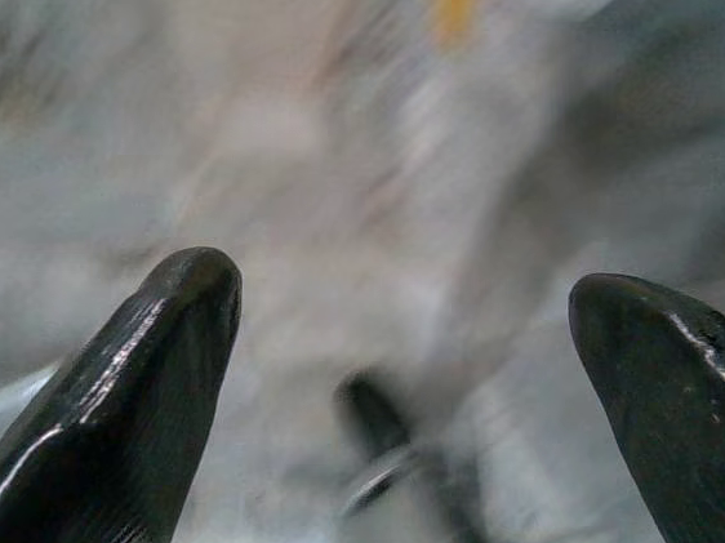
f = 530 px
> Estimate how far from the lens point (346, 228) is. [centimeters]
67.3 centimeters.
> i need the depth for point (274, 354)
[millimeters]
664 millimeters.
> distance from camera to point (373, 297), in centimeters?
66.6 centimeters.
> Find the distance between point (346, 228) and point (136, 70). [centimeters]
41.4 centimeters.
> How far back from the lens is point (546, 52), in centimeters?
77.8 centimeters.
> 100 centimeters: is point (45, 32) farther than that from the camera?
No.
